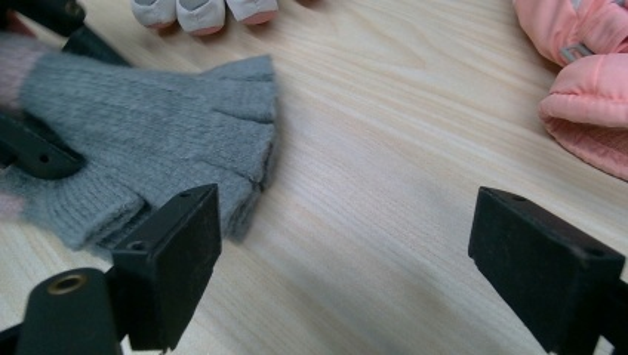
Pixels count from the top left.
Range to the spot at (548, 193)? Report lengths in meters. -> In this image, the depth of the spot at (548, 193) is roughly 0.135 m.
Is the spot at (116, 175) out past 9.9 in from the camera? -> no
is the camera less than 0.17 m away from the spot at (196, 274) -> yes
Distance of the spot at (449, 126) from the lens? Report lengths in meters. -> The z-distance from the camera to the spot at (449, 126) is 0.156 m.
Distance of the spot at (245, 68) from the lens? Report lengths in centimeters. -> The distance between the lens and the spot at (245, 68) is 15.9 cm.
